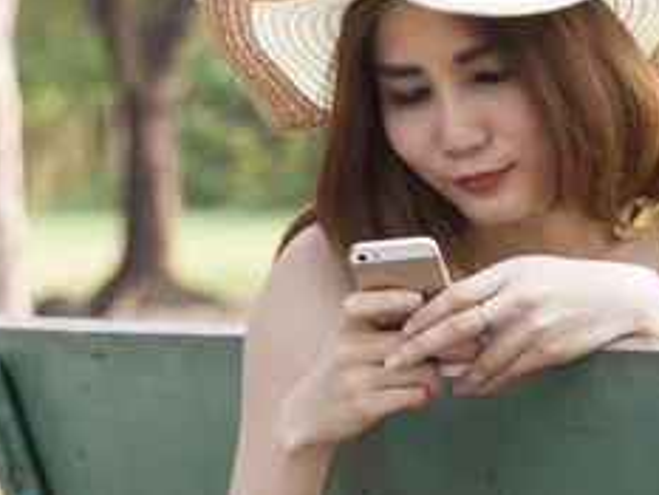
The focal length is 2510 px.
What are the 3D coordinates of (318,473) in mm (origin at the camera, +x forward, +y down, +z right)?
(2568, 231, -12)

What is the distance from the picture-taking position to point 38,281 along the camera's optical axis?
83.9 feet

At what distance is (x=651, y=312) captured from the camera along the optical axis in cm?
242

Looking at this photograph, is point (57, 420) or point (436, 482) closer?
point (436, 482)

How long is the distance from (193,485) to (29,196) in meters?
49.0

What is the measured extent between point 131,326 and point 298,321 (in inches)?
12.4

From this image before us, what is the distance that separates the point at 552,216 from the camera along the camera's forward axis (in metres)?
2.87

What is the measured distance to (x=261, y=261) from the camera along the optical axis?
28.2 m

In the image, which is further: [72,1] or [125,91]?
[72,1]

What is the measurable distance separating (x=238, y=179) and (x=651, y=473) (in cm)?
4369

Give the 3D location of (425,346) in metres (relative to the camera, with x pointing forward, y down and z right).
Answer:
(2.36, 0.09, 0.09)

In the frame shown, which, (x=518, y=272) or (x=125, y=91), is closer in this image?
(x=518, y=272)

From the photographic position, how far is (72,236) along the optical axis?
3764 cm

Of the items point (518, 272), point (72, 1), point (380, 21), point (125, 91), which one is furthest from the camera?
point (72, 1)

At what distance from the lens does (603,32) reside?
279 cm

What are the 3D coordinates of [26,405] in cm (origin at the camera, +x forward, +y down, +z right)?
(322, 20, -39)

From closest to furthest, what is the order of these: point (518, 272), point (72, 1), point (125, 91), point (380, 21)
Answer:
point (518, 272) → point (380, 21) → point (125, 91) → point (72, 1)

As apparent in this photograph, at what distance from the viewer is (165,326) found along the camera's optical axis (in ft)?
9.52

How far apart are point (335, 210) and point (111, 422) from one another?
1.42ft

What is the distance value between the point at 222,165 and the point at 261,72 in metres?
43.5

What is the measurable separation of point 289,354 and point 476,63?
381 mm

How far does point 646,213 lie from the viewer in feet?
9.33

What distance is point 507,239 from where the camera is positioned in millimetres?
2927
